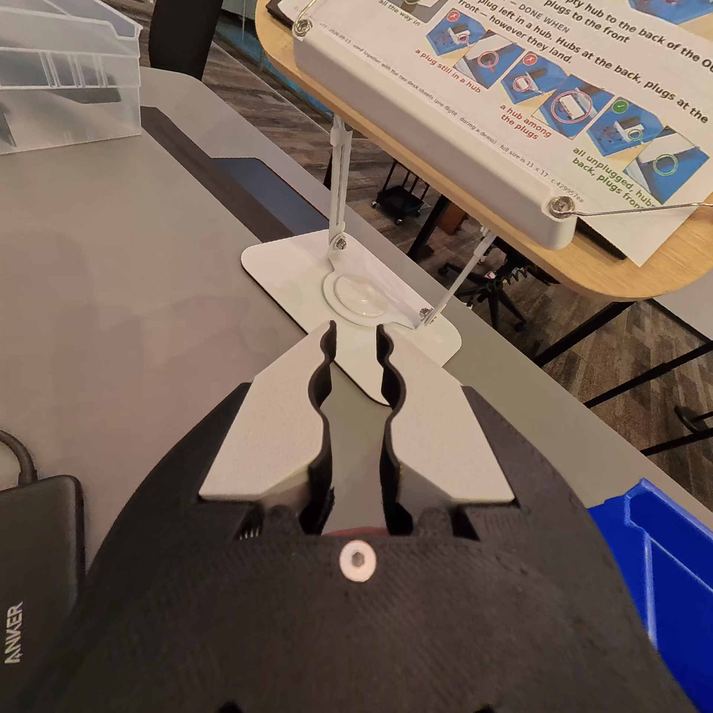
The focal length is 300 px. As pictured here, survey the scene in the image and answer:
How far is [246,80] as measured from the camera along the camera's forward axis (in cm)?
297.5

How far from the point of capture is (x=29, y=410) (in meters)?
0.171

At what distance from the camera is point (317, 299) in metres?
0.304

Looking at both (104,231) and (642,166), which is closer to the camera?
(642,166)

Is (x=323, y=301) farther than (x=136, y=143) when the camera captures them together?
No

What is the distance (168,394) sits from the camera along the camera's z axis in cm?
20.3

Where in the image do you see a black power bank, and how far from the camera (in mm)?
(35, 559), 131 mm

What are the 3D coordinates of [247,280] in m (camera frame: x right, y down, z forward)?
(-0.106, -0.074, 0.291)

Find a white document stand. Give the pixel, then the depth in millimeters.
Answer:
(308, 266), 331 millimeters

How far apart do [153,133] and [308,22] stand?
1.028ft

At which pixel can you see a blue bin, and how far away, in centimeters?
(671, 547), 17.0 centimeters

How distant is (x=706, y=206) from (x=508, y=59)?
13.4 cm

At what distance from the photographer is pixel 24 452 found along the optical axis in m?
0.155

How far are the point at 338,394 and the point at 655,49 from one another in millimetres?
277

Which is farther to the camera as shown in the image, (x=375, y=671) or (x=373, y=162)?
(x=373, y=162)

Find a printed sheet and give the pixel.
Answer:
[559, 77]

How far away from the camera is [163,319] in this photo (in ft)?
0.771

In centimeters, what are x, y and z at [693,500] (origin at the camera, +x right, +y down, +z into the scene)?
(37.8, 16.1, 33.5)

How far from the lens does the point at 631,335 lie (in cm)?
266.9

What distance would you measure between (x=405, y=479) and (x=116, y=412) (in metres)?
0.198

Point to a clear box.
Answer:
(65, 77)

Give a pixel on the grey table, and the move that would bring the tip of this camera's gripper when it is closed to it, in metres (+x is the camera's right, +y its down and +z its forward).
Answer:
(116, 289), offset (-0.189, -0.038, 0.083)

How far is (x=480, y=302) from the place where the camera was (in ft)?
6.313
